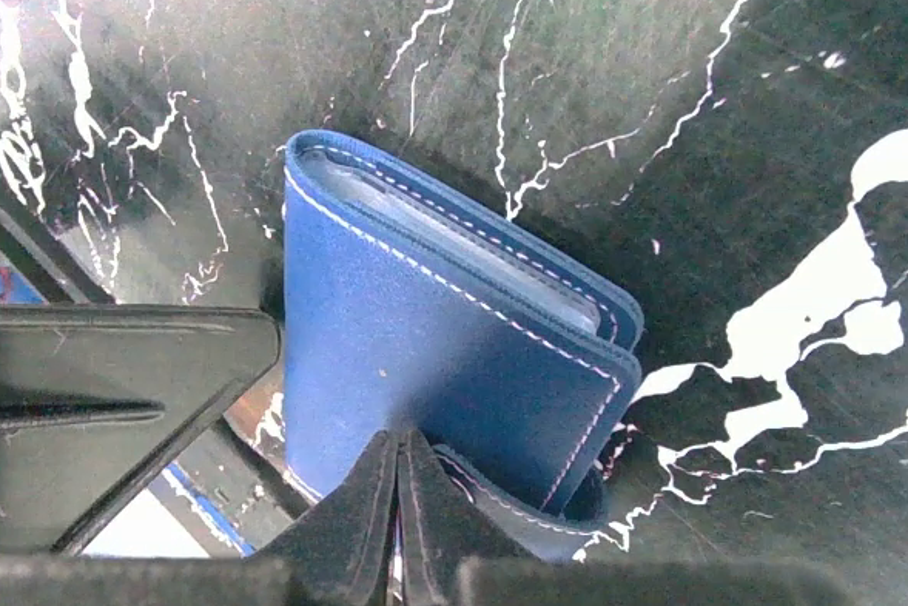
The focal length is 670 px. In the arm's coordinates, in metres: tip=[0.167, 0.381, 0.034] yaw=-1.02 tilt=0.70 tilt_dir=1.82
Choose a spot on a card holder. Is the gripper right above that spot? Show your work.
Card holder: at (461, 338)
Going straight down, the gripper lands at: (424, 386)
Error right in the image ≈ 0.019 m
Error up in the image ≈ 0.033 m
Image right, in the arm's axes = (cos(yaw), sin(yaw)) = (cos(-1.02), sin(-1.02)) = (0.523, -0.852)
Image up, in the arm's axes = (-sin(yaw), cos(yaw)) = (0.852, 0.523)
Move = error right × image right + error up × image up = 0.019 × (0.523, -0.852) + 0.033 × (0.852, 0.523) = (0.038, 0.001) m
Goal = tip + move = (0.167, 0.381) + (0.038, 0.001) = (0.205, 0.382) m
Length of the move = √(0.038² + 0.001²) = 0.038 m
Lined up (within 0.02 m)? 0.038 ≥ 0.02, so no
